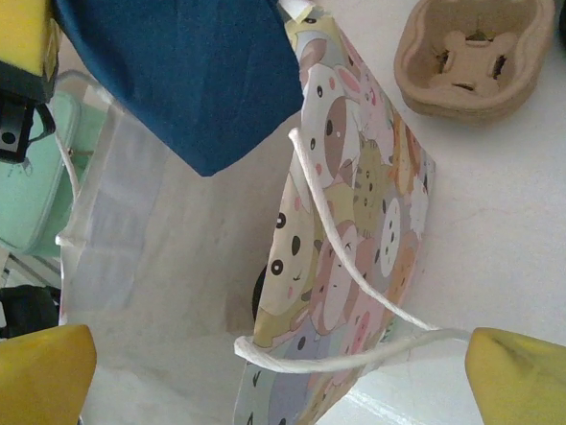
am i right that the spot at pixel (317, 222) is further from camera than the cartoon-print bag seen at (354, 200)
Nope
Tell me the distance from the viewpoint to the spot at pixel (369, 402). (in millimetres) Tell me briefly.
I'd estimate 361 mm.
How far is the spot at pixel (37, 75) from where the picture was taken? (in millimetres) Tell me briefly.
The depth is 140 mm.
Let me know how far beyond the spot at pixel (153, 107) the spot at pixel (147, 289) sits along the viewing direction. (in millimetres) Tell me briefly.
Around 84 mm, I think.
Tell me which of the spot at pixel (59, 8) and the spot at pixel (143, 64) sits nearer to the lens. Tell me briefly.
The spot at pixel (59, 8) sits closer.
Please compute the straight-line distance between the cartoon-print bag seen at (354, 200) and the spot at pixel (59, 8). (in millimetres) Tell me briefly.
141 mm or so.
